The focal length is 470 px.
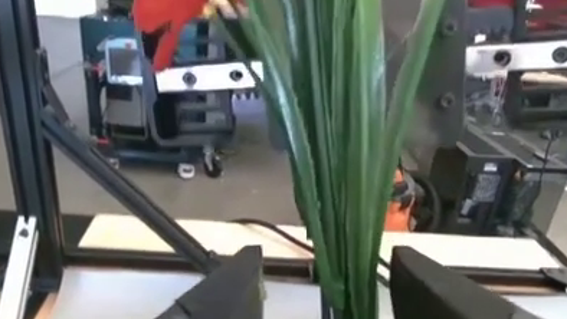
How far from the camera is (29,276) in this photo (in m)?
0.508

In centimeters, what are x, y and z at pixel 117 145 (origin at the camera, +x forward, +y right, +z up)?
(269.2, -96.2, 7.7)

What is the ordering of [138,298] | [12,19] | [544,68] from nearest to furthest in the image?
[544,68] → [12,19] → [138,298]

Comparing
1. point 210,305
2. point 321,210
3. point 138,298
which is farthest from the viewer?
point 138,298

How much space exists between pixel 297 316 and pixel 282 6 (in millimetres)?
502

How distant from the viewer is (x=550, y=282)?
2.130ft

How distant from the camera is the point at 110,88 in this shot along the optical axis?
8.253 ft

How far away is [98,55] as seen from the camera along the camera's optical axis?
2.405 m

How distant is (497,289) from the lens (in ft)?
2.064

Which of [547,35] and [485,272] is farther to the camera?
[485,272]

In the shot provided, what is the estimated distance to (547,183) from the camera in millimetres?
2081

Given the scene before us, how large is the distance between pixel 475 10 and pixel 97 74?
2.541 meters

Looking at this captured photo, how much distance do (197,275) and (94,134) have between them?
2.324 m

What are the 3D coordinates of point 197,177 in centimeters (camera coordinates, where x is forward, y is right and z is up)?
(268.9, -49.5, -10.6)

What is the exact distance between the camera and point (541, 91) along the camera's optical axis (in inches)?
7.37

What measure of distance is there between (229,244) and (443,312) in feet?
2.033

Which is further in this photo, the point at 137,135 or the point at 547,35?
the point at 137,135

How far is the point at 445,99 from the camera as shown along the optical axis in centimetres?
16.9

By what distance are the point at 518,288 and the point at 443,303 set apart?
65.3 cm

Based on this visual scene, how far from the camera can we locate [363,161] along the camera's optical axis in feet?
0.307

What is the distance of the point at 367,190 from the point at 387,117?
1.5cm

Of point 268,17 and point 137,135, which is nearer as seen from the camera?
point 268,17

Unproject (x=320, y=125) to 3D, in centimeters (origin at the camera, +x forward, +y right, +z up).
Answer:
(9.4, 0.7, 0.7)
